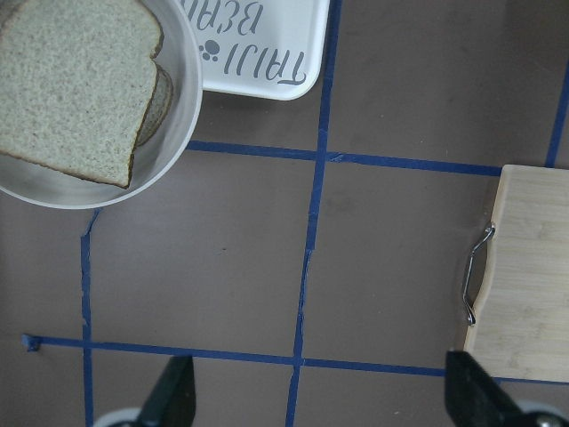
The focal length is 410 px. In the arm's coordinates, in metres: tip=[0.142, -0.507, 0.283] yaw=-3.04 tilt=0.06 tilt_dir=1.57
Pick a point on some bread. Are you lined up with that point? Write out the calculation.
Bread: pixel (80, 71)
Where the gripper would land: (299, 222)
Error right in the picture ≈ -0.136 m
Error up in the picture ≈ 0.129 m
Picture right, in the arm's axes = (cos(yaw), sin(yaw)) = (cos(-3.04), sin(-3.04)) = (-0.995, -0.101)
Picture up, in the arm's axes = (-sin(yaw), cos(yaw)) = (0.101, -0.995)
Move = error right * picture right + error up * picture up = -0.136 * (-0.995, -0.101) + 0.129 * (0.101, -0.995) = (0.148, -0.115) m
New position = tip + move = (0.142, -0.507) + (0.148, -0.115) = (0.290, -0.622) m
Length of the move = sqrt(0.148^2 + (-0.115)^2) = 0.187 m
Lined up (within 0.02 m)? 0.187 >= 0.02, so no
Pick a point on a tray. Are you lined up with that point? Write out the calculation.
Tray: pixel (261, 46)
Where the gripper would land: (299, 222)
Error right in the picture ≈ -0.034 m
Error up in the picture ≈ 0.176 m
Picture right, in the arm's axes = (cos(yaw), sin(yaw)) = (cos(-3.04), sin(-3.04)) = (-0.995, -0.101)
Picture up, in the arm's axes = (-sin(yaw), cos(yaw)) = (0.101, -0.995)
Move = error right * picture right + error up * picture up = -0.034 * (-0.995, -0.101) + 0.176 * (0.101, -0.995) = (0.052, -0.172) m
New position = tip + move = (0.142, -0.507) + (0.052, -0.172) = (0.194, -0.679) m
Length of the move = sqrt(0.052^2 + (-0.172)^2) = 0.180 m
Lined up (within 0.02 m)? 0.180 >= 0.02, so no
